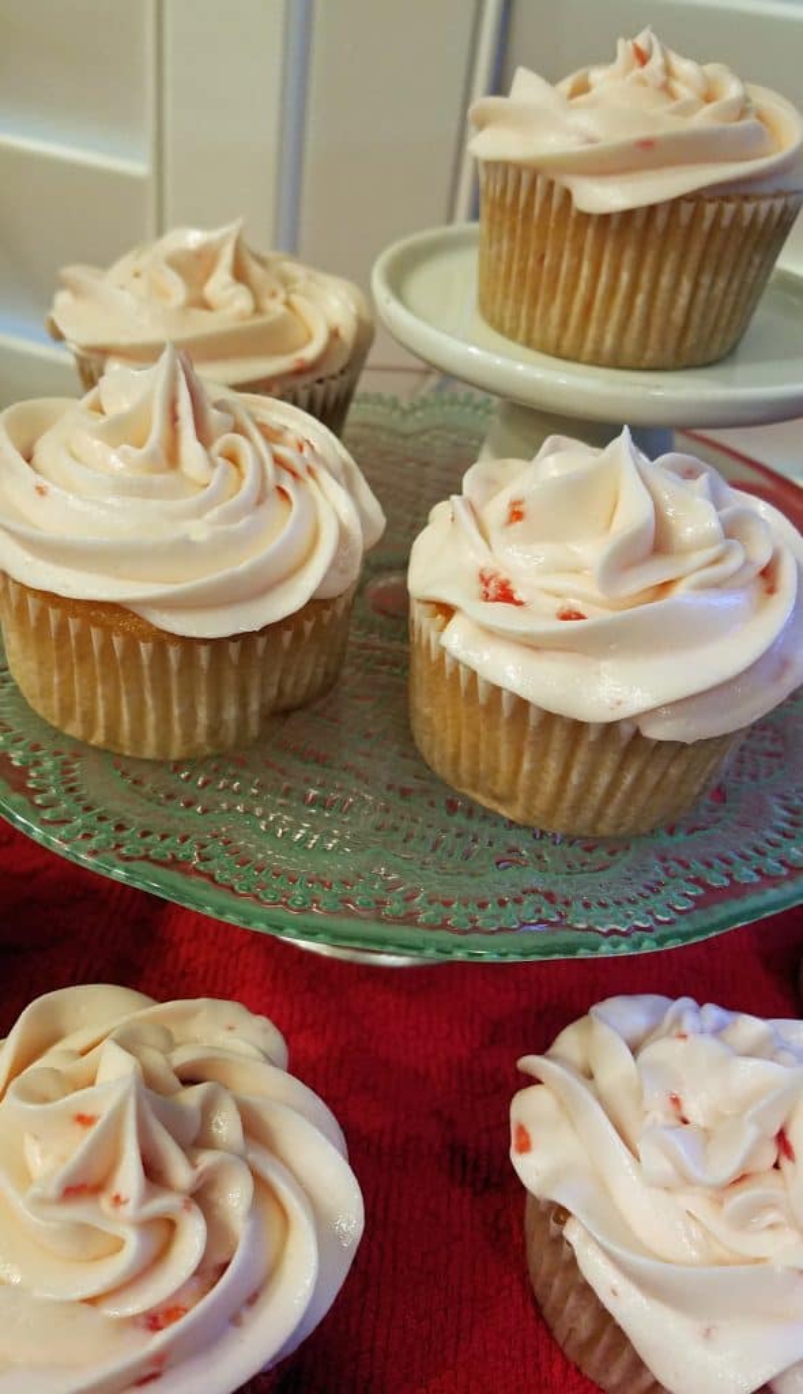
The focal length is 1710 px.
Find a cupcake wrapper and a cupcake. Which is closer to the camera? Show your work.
Cupcake wrapper: pixel (547, 752), depth: about 31.0 cm
Cupcake: pixel (221, 317), depth: about 39.1 cm
Comparison: 31.0 < 39.1
Closer to the camera: cupcake wrapper
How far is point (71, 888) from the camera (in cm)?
37.6
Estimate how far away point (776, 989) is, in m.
0.377
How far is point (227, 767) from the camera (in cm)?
31.8
